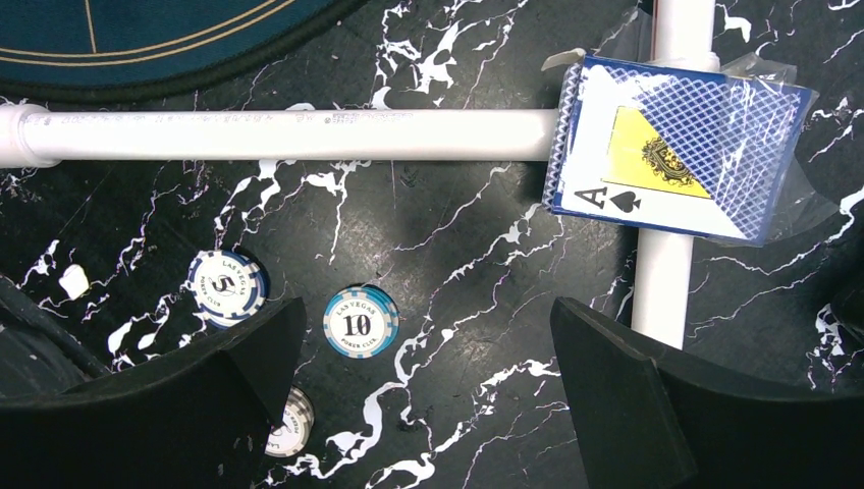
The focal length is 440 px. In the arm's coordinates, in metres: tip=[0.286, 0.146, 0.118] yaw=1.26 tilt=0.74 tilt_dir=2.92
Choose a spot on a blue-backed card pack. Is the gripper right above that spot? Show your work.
Blue-backed card pack: pixel (676, 138)
Where the gripper would land: (442, 257)
Offset right in the image ≈ 0.098 m
Offset up in the image ≈ 0.060 m
Image right, in the arm's axes = (cos(yaw), sin(yaw)) = (cos(1.26), sin(1.26)) = (0.306, 0.952)
Image up, in the arm's axes = (-sin(yaw), cos(yaw)) = (-0.952, 0.306)
Move = offset right × image right + offset up × image up = 0.098 × (0.306, 0.952) + 0.060 × (-0.952, 0.306) = (-0.027, 0.112) m
Goal = tip + move = (0.286, 0.146) + (-0.027, 0.112) = (0.259, 0.258) m
Distance to move = √((-0.027)² + 0.112²) = 0.115 m
Lined up (within 0.02 m)? 0.115 ≥ 0.02, so no
